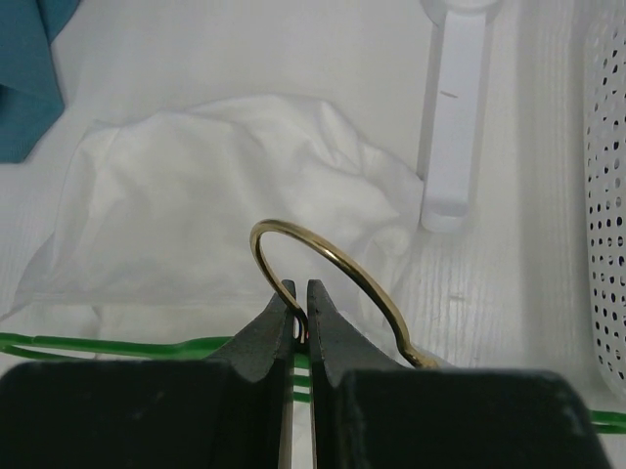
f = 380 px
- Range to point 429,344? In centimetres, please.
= 27.5
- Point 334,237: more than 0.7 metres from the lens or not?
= no
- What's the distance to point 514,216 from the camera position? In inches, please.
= 10.9
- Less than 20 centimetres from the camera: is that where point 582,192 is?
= no
